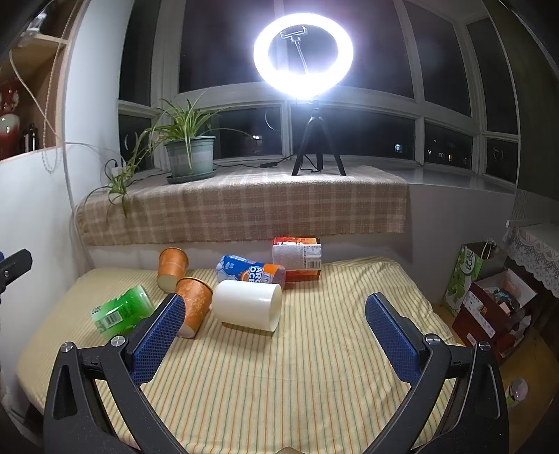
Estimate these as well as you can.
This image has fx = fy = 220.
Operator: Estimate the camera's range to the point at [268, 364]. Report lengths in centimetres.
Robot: 25.1 centimetres
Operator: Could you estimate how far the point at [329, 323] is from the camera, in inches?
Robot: 12.4 inches
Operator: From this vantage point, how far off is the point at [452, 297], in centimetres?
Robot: 54.5 centimetres
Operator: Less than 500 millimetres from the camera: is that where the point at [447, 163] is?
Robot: no
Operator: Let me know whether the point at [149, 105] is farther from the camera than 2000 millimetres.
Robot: no
